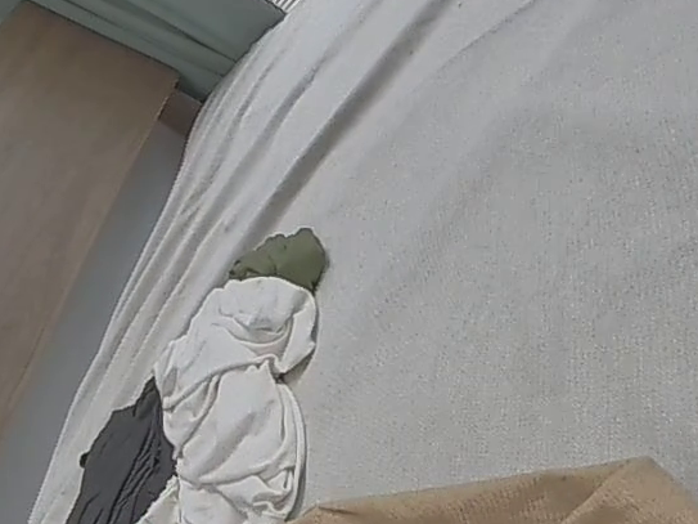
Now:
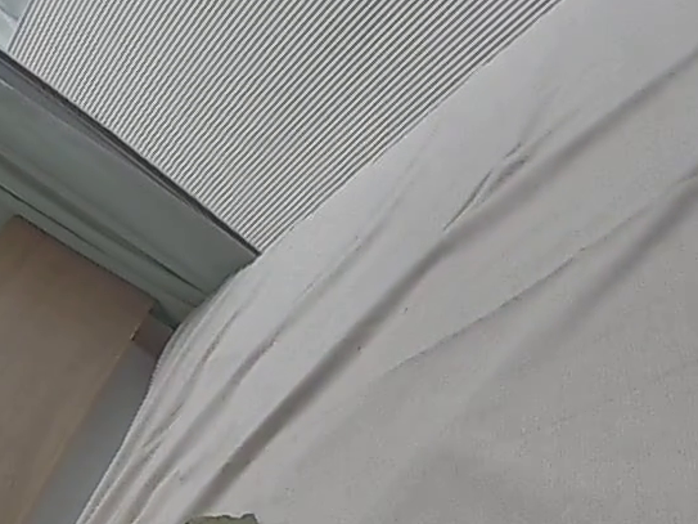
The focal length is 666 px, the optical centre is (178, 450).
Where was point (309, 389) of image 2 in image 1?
[359, 104]
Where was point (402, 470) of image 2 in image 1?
[474, 145]
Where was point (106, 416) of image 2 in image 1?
[140, 197]
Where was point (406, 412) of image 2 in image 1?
[472, 93]
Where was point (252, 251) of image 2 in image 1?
[278, 10]
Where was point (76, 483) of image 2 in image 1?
[116, 266]
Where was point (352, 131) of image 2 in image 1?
out of view
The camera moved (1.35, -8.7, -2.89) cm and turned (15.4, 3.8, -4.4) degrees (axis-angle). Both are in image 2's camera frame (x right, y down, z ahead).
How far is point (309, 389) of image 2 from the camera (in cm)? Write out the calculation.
Match in image 1: (359, 104)
Lens distortion: too large to triangulate
Depth by eye ≈ 69.9 cm
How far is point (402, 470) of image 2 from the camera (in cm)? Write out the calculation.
Match in image 1: (474, 145)
Lens distortion: too large to triangulate
Depth by eye ≈ 47.2 cm
